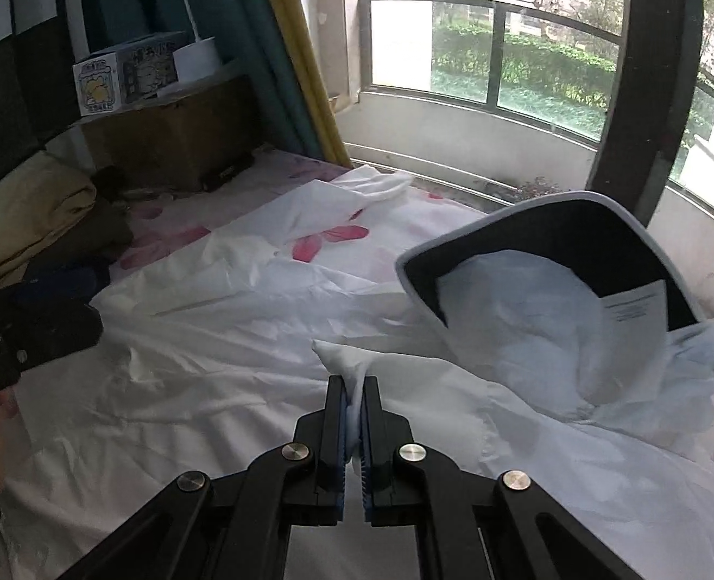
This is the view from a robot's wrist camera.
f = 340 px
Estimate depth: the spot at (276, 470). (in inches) about 2.7 inches
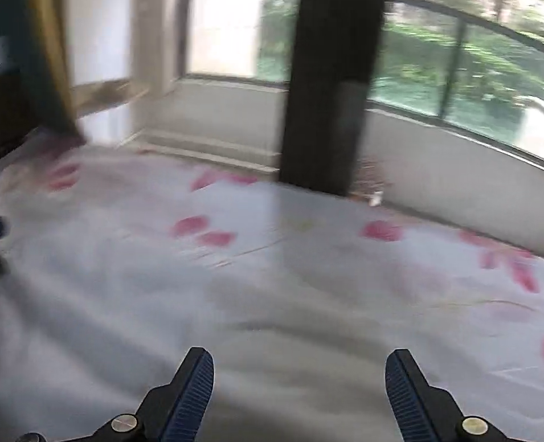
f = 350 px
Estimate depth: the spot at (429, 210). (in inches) about 66.5 inches
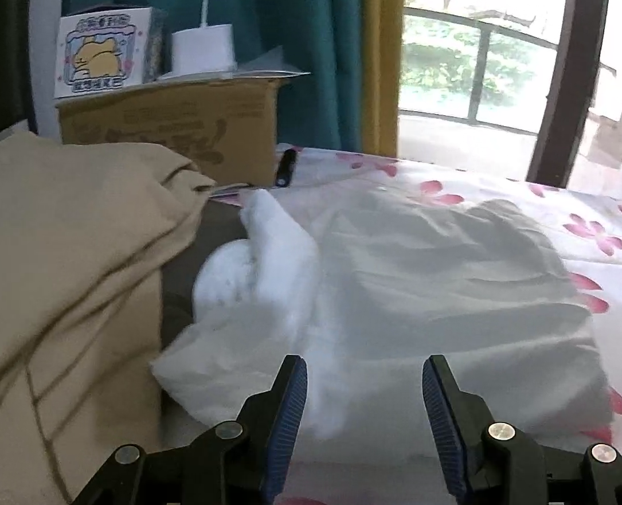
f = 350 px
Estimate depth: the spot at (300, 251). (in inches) about 8.4 inches
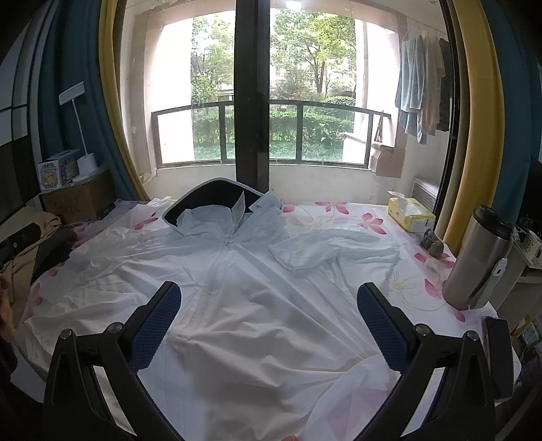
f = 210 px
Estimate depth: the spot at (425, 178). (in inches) about 68.1 inches
